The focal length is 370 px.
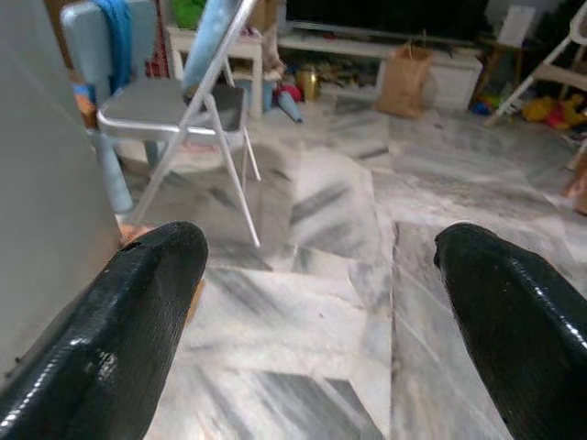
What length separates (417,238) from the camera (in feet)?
4.34

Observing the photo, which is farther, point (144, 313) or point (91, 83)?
point (91, 83)

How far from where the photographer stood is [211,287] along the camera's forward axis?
109.4 cm

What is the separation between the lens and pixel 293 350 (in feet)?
3.12

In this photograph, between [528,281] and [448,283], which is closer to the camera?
[528,281]

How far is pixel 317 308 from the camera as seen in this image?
3.468 ft

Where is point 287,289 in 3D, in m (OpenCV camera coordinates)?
(-0.019, 0.219, 1.104)

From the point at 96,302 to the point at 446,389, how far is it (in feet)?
3.33

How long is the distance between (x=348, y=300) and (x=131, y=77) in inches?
38.53

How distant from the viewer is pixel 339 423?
0.83 meters

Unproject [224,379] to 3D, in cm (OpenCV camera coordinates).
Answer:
(-16.7, 39.1, 88.6)

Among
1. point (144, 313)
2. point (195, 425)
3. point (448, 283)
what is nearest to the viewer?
point (144, 313)

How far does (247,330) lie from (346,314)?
0.28m

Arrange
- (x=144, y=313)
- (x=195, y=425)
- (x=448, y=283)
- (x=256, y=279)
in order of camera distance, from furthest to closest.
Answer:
1. (x=256, y=279)
2. (x=195, y=425)
3. (x=448, y=283)
4. (x=144, y=313)

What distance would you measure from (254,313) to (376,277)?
39.9 cm

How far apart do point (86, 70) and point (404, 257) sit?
1106 mm

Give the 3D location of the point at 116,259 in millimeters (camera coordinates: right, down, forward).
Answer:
(-34, 9, 71)

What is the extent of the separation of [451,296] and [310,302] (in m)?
1.00

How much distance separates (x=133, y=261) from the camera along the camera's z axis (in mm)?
70

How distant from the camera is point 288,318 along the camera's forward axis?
3.359ft

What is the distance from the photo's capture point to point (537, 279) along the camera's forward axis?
6.8 cm

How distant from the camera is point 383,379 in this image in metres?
0.91
